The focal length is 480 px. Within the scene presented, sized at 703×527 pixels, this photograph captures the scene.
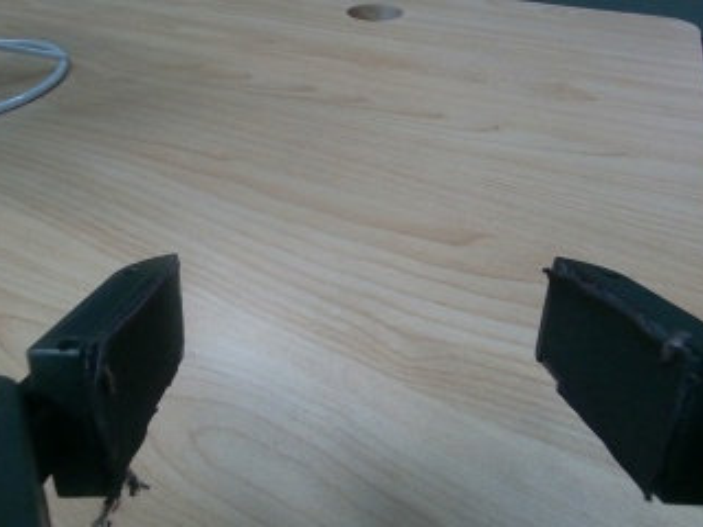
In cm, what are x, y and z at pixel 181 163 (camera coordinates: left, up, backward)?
(8.9, 5.2, -24.3)

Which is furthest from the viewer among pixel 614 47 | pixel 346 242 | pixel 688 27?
pixel 688 27

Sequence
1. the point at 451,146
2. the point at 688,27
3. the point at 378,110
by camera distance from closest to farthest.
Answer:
1. the point at 451,146
2. the point at 378,110
3. the point at 688,27

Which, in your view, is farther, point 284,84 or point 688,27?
point 688,27

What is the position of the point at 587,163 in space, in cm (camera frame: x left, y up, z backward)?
(-12.0, 5.1, -25.3)

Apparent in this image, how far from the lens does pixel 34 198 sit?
0.22 meters

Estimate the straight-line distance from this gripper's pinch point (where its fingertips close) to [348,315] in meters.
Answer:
0.06

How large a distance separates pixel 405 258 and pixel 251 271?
63mm

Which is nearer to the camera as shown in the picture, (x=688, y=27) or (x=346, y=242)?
(x=346, y=242)

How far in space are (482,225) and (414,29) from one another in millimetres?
250

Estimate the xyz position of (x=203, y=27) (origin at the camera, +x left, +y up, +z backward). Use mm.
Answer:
(126, 200, -393)

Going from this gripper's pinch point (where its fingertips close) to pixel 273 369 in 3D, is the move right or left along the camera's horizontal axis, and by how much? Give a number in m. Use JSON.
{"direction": "left", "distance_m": 0.026}

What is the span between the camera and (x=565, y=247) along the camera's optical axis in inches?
8.12

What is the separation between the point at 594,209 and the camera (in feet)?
0.74

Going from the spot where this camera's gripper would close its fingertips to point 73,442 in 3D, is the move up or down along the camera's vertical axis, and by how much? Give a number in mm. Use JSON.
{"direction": "down", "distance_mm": 19}

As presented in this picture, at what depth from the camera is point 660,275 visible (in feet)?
0.64

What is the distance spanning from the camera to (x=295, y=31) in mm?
386

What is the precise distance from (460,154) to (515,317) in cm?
11.0

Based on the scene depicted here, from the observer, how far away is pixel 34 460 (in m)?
0.05

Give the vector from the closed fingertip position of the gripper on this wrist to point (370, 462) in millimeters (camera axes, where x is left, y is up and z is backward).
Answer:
(-5, -50, -24)

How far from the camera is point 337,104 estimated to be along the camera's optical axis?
0.30 meters

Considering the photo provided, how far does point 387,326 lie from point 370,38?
0.938 feet

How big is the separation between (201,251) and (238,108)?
12.9 centimetres

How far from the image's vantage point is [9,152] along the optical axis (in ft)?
0.81

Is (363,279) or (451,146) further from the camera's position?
(451,146)

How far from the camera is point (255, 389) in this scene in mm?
151

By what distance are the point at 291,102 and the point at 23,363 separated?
210mm
